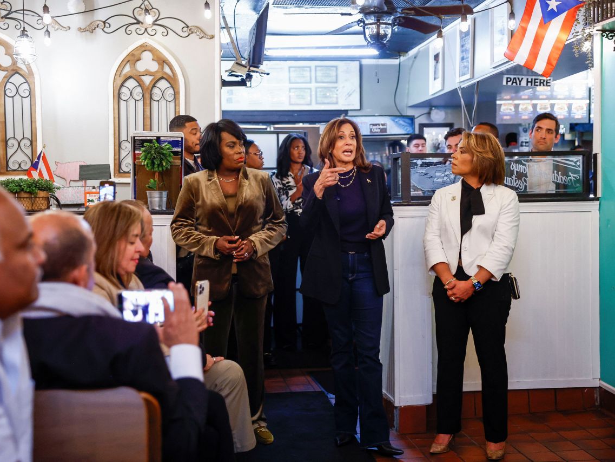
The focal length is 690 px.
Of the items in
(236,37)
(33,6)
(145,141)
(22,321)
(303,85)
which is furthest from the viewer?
(303,85)

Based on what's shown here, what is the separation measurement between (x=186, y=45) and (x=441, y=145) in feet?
15.4

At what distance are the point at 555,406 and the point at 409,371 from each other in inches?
39.6

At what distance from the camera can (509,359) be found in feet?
13.3

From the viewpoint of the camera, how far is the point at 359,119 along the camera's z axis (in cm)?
1064

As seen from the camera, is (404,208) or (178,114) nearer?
(404,208)

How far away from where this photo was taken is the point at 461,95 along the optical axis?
8331 millimetres

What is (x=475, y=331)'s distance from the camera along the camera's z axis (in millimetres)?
3429

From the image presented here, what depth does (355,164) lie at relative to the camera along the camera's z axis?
11.5 ft

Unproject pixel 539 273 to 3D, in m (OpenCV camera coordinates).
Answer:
(1.38, 0.25, 4.08)

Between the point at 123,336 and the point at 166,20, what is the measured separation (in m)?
5.43

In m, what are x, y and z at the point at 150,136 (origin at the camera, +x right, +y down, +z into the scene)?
(-0.94, -0.56, 4.09)

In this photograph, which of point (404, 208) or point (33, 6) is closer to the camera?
point (404, 208)

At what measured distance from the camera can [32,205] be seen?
12.5 feet

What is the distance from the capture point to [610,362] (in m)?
4.05

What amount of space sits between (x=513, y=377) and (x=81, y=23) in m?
4.87

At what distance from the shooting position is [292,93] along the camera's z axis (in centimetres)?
1067

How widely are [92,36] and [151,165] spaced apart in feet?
9.99

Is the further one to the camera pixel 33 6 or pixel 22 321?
pixel 33 6

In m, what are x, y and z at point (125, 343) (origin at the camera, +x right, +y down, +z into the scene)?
(-0.41, 0.25, 1.56)

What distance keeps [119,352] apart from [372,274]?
6.59 feet

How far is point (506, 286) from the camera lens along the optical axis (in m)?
3.41

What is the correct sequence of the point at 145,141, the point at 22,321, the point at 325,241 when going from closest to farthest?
the point at 22,321
the point at 325,241
the point at 145,141
